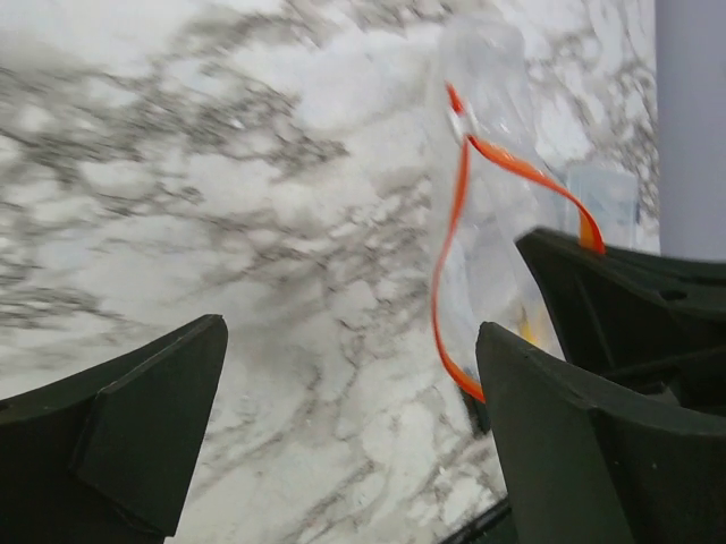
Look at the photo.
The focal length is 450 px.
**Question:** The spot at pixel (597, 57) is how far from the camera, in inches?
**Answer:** 21.7 in

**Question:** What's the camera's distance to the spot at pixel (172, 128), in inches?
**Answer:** 10.9 in

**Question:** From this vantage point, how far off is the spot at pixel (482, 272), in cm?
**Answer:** 45.0 cm

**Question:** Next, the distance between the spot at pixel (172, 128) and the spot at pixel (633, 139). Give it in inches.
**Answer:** 24.0 in

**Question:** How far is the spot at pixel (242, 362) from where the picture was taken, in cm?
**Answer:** 31.1 cm

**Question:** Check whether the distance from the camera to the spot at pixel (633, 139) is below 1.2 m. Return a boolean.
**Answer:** true

